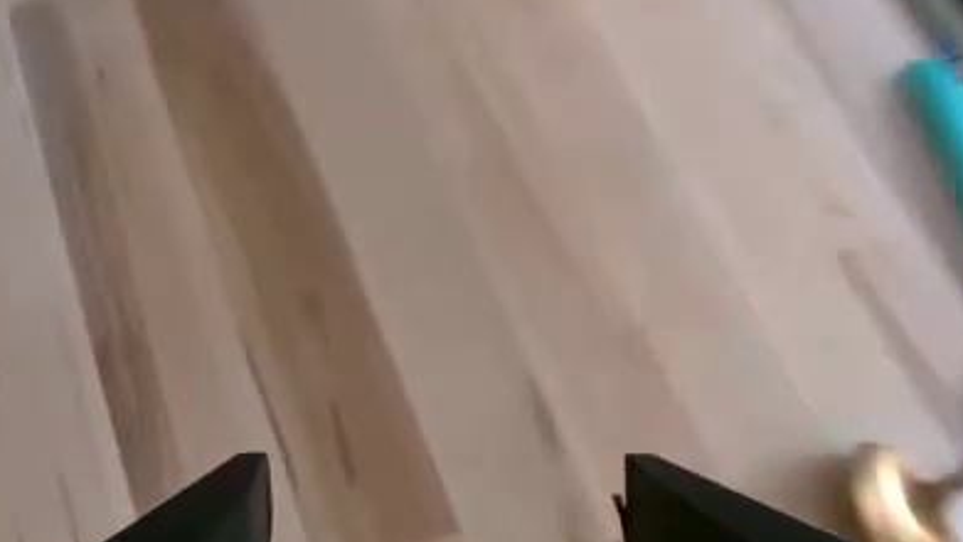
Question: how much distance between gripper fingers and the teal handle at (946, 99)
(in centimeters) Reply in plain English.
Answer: From the fingertips, the distance to the teal handle at (946, 99) comes to 33.0 cm.

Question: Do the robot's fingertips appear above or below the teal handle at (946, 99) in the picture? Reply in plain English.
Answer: In the picture, the robot's fingertips are below the teal handle at (946, 99).

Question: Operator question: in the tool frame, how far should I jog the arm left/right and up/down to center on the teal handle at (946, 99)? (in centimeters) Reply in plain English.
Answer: The alignment correction needed for the teal handle at (946, 99) in the end effector's frame is 22.1 cm right and 3.5 cm up.

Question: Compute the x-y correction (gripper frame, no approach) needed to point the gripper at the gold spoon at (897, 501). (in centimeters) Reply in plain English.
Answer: In the gripper's frame, pointing the fingers straight at the gold spoon at (897, 501) calls for a shift of 15.0 cm right and 7.7 cm down.

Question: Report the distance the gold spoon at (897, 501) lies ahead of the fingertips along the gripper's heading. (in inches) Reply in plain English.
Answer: In the gripper's forward direction, the gap from the tips to the gold spoon at (897, 501) measures 4.6 in.

